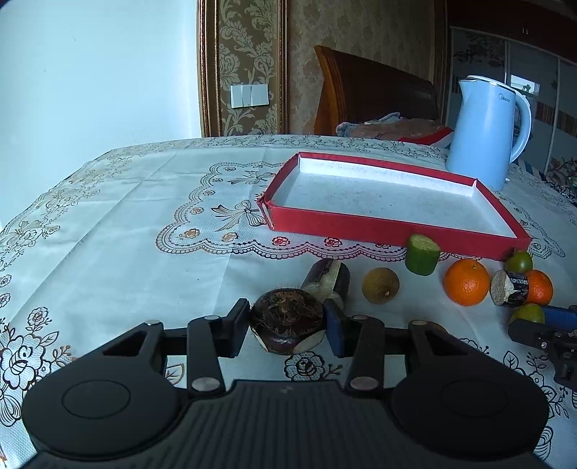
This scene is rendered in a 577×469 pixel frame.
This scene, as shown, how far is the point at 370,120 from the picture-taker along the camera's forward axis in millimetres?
1418

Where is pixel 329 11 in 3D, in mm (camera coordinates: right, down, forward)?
(231, -1209, 1036)

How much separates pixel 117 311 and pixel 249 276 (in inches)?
4.69

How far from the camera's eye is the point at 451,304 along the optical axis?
0.198 m

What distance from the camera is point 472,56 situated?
227.4cm

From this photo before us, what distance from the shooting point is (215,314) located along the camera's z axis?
0.629ft

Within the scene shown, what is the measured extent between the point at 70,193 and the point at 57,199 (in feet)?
0.098

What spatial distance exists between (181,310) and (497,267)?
1.069 feet

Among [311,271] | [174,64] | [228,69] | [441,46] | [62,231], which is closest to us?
[311,271]

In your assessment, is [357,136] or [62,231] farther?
[357,136]

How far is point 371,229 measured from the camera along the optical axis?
0.849 ft

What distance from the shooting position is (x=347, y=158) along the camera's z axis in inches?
16.18

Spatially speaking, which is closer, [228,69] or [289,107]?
[228,69]

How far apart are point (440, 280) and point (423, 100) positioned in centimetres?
250.4

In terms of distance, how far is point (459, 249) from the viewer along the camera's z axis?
0.821ft

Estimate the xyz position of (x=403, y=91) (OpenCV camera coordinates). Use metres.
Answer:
(0.897, -1.126, 1.684)

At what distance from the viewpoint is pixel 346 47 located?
1234 mm

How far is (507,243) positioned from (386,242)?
5.96 inches

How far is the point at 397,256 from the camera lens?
0.837 feet

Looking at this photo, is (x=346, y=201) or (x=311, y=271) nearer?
(x=311, y=271)

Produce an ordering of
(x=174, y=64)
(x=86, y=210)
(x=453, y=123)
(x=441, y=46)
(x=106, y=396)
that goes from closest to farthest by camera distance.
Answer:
(x=106, y=396)
(x=86, y=210)
(x=174, y=64)
(x=441, y=46)
(x=453, y=123)

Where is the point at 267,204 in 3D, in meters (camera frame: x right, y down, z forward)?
(-0.018, -0.035, 0.265)

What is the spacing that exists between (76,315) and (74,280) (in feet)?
0.185
